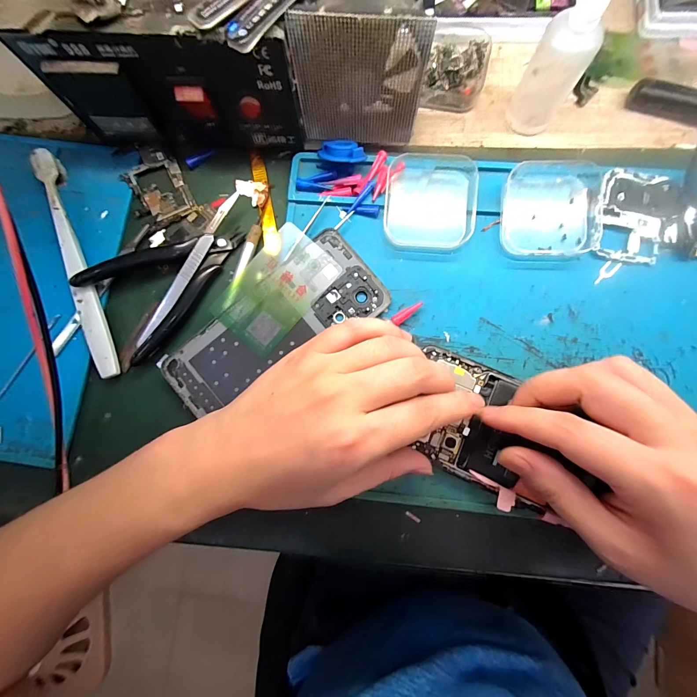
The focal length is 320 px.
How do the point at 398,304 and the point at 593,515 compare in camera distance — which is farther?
the point at 398,304

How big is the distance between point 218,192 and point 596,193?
0.916ft

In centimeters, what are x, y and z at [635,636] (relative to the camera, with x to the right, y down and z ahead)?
(37.2, 37.4, 41.2)

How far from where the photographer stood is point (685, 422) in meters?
0.14

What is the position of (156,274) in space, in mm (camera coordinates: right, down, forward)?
(-146, -57, 242)

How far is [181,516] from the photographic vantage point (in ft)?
0.52

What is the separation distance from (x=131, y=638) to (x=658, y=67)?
4.819 feet

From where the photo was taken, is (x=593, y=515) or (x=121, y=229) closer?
(x=593, y=515)

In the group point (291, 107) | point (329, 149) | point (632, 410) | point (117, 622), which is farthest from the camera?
point (117, 622)

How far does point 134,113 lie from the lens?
0.691ft

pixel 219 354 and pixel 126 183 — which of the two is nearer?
pixel 219 354

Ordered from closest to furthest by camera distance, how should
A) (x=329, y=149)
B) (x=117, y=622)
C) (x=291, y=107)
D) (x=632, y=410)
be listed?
(x=632, y=410) → (x=291, y=107) → (x=329, y=149) → (x=117, y=622)

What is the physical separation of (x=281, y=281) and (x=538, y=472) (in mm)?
195

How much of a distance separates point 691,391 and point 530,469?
13.7 cm

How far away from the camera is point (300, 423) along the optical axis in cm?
15.4

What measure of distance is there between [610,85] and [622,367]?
237mm

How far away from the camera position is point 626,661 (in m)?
0.40

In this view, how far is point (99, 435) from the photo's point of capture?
0.742 feet

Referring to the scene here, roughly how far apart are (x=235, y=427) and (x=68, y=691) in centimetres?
125.0

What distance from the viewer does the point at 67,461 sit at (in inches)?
8.48

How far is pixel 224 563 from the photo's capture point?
99.9cm

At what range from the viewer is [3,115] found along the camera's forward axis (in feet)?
0.86

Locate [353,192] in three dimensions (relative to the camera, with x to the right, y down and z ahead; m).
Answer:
(0.003, -0.116, 0.238)
